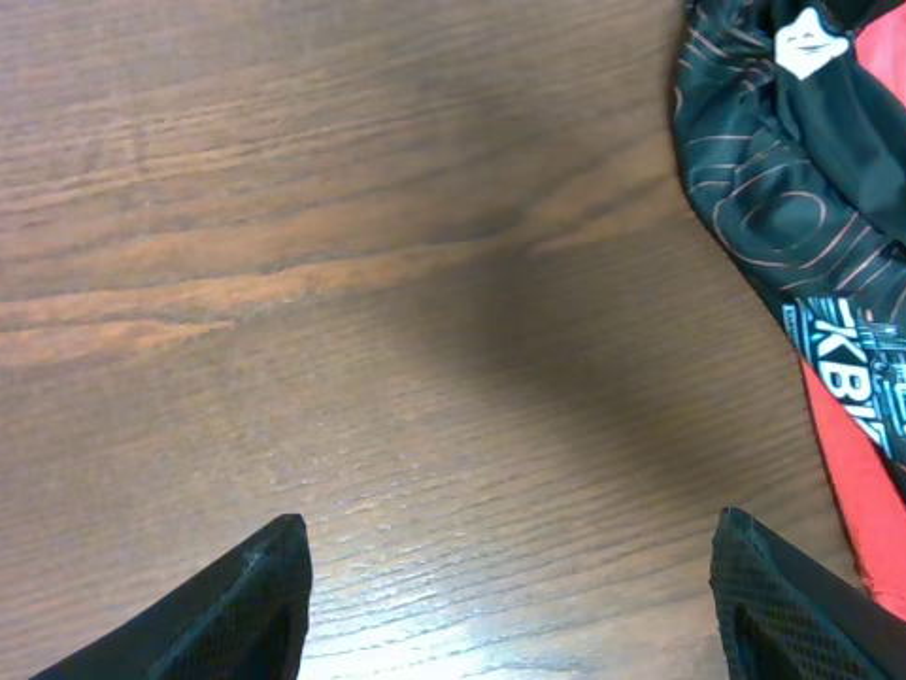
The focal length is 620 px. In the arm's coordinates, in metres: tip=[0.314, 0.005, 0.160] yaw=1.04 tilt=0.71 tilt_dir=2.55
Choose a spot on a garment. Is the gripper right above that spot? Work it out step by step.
Garment: pixel (895, 282)
Going straight down, the gripper lands at: (486, 530)
Offset right in the picture ~ 0.171 m
Offset up in the picture ~ 0.102 m
Picture right, in the arm's axes = (cos(yaw), sin(yaw)) = (cos(1.04), sin(1.04)) = (0.506, 0.862)
Picture up, in the arm's axes = (-sin(yaw), cos(yaw)) = (-0.862, 0.506)
Move = offset right * picture right + offset up * picture up = 0.171 * (0.506, 0.862) + 0.102 * (-0.862, 0.506) = (-0.001, 0.199) m
New position = tip + move = (0.314, 0.005) + (-0.001, 0.199) = (0.313, 0.204) m
Length of the move = sqrt((-0.001)**2 + 0.199**2) = 0.199 m
Lined up (within 0.02 m)? 0.199 >= 0.02, so no
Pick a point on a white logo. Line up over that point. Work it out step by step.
White logo: pixel (806, 46)
Going straight down, the gripper lands at: (486, 530)
Offset right in the picture ~ 0.141 m
Offset up in the picture ~ 0.210 m
Picture right, in the arm's axes = (cos(yaw), sin(yaw)) = (cos(1.04), sin(1.04)) = (0.506, 0.862)
Picture up, in the arm's axes = (-sin(yaw), cos(yaw)) = (-0.862, 0.506)
Move = offset right * picture right + offset up * picture up = 0.141 * (0.506, 0.862) + 0.210 * (-0.862, 0.506) = (-0.110, 0.228) m
New position = tip + move = (0.314, 0.005) + (-0.110, 0.228) = (0.204, 0.233) m
Length of the move = sqrt((-0.110)**2 + 0.228**2) = 0.253 m
Lined up to begin with (within 0.02 m)? 0.253 >= 0.02, so no
